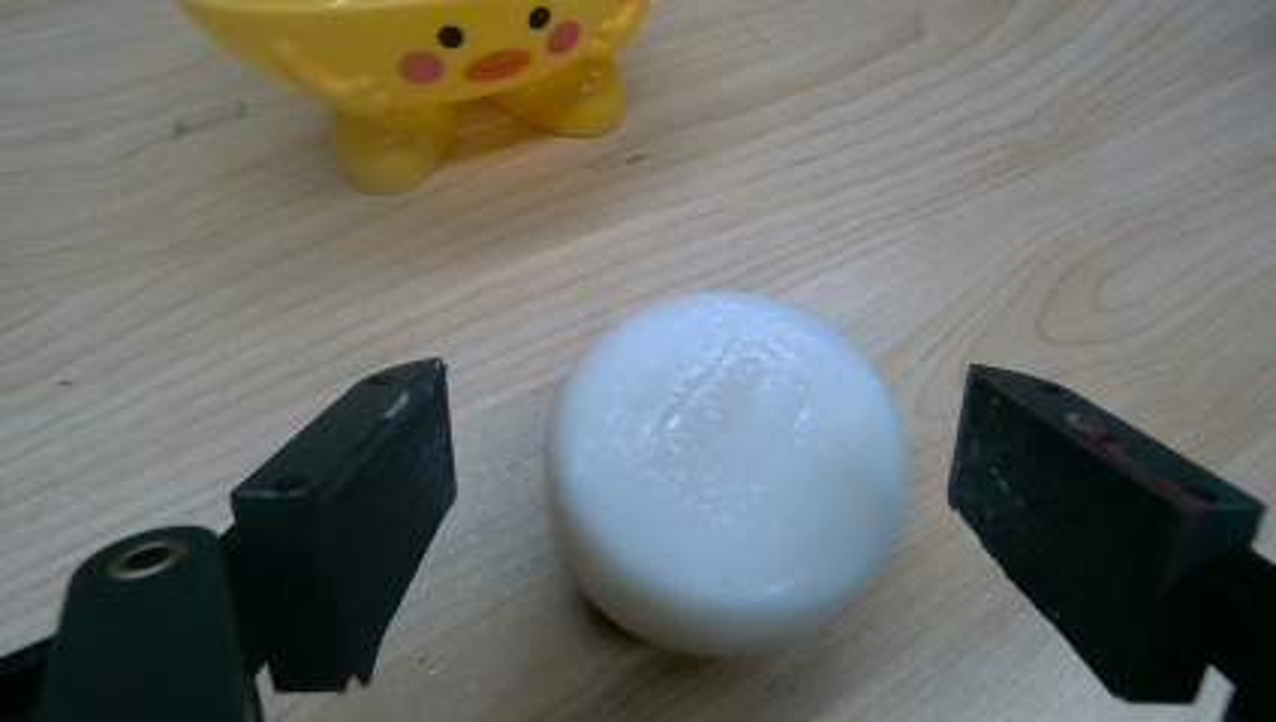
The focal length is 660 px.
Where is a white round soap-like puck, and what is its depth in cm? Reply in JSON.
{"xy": [729, 467], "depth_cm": 10.5}
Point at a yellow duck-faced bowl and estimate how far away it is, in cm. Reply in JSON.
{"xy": [437, 70], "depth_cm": 15.2}
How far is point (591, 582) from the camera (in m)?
0.107
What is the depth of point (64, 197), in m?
0.179
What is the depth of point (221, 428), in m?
0.146
